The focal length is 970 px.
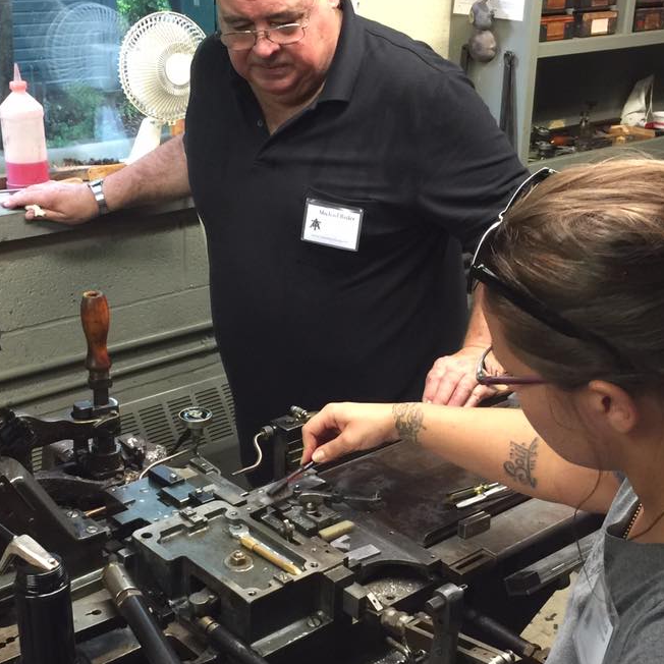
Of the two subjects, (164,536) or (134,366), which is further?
(134,366)

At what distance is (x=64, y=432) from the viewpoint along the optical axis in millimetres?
1396

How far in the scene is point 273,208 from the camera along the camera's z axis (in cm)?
197

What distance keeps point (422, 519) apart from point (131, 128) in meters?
1.99

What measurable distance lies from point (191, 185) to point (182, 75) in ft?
2.05

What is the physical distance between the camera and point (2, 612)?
1127 millimetres

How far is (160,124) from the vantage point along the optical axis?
2755 millimetres

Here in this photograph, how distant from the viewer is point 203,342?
293cm

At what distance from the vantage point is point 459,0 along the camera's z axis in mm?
3122

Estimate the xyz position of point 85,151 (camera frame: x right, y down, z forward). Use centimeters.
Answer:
(-73, -53, 285)

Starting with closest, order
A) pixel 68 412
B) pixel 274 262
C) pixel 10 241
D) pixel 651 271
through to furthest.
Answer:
1. pixel 651 271
2. pixel 68 412
3. pixel 274 262
4. pixel 10 241

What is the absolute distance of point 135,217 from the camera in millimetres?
2636

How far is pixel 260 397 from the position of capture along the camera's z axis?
2.14 m

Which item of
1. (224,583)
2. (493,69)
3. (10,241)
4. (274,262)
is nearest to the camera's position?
(224,583)

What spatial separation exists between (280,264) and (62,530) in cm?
93

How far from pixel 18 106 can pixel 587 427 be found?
2085mm

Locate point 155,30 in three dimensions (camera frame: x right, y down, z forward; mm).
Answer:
(-462, -788, 2559)

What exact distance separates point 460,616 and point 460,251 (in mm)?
1242

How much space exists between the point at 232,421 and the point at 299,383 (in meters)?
0.96

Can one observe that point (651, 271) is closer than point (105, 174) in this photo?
Yes

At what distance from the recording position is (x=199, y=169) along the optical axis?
2.09 meters

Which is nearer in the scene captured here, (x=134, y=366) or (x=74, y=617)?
(x=74, y=617)

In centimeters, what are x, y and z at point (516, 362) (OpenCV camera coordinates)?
(17, 3, 89)
